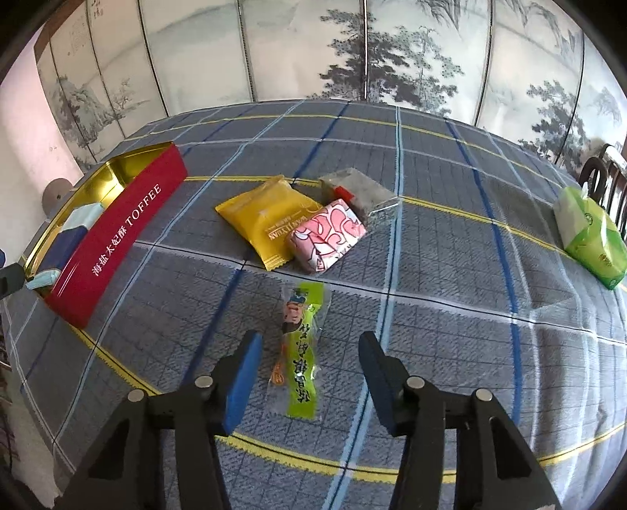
point (477, 158) depth from viewpoint ... 10.4 in
depth reading for point (133, 321) ... 5.8 in
d_depth(point (281, 137), point (140, 209)) ... 4.1 in
range to point (254, 184) ... 9.1 in
camera proximity point (140, 190) vs point (269, 86) ... point (140, 190)
point (140, 209)–point (477, 158) distance ... 17.4 in
